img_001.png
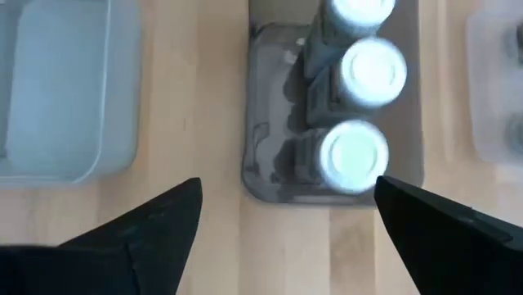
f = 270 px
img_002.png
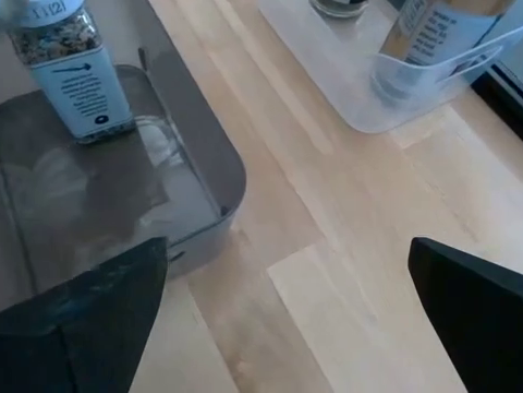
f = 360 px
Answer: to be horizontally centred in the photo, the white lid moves right.
